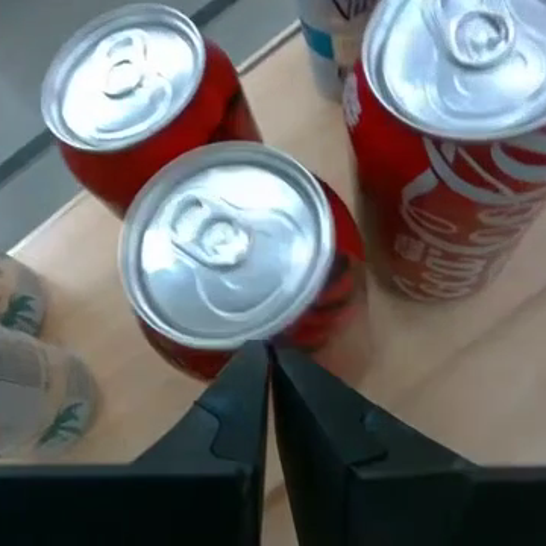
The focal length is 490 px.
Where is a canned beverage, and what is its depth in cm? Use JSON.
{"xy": [144, 100], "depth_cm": 14.2}
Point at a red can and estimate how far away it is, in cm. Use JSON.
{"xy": [241, 249], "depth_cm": 11.6}
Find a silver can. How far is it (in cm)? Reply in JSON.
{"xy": [329, 28], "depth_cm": 21.7}
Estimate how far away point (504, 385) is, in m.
0.24
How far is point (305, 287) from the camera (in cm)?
10.8
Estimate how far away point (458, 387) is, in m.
0.24
